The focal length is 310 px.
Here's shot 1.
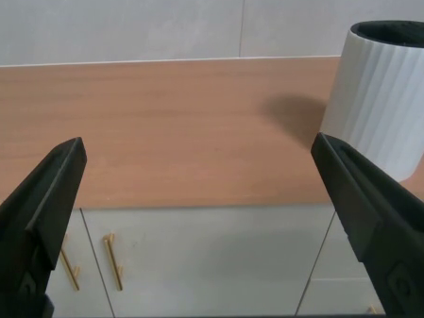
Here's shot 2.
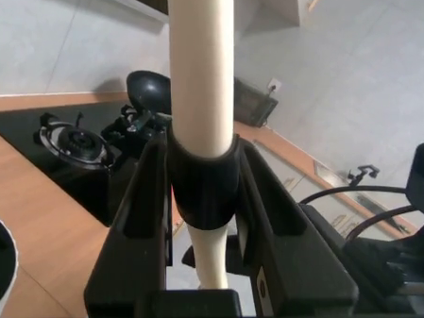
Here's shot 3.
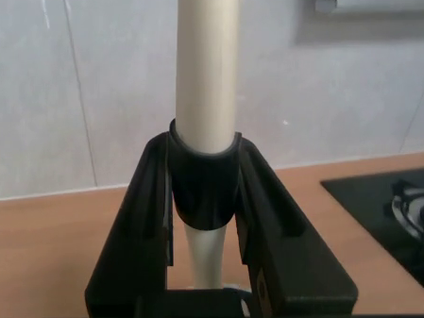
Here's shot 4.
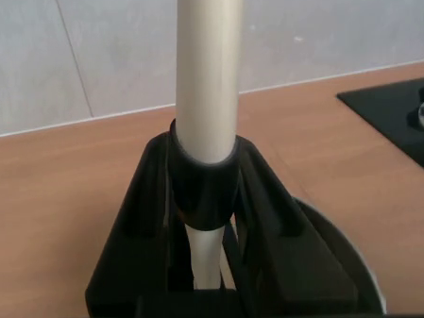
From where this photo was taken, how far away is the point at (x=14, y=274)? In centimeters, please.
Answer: 34.3 cm
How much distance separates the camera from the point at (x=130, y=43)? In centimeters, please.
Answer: 56.2 cm
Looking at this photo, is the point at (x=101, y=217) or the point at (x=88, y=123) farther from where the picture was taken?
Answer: the point at (x=88, y=123)
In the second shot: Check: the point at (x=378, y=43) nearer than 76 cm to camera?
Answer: no
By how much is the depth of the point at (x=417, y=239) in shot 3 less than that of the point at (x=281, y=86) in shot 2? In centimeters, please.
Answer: 123.2 cm
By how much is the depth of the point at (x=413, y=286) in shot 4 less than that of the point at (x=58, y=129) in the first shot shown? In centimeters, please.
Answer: 20.2 cm
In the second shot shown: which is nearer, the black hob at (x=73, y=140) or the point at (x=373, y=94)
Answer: the black hob at (x=73, y=140)
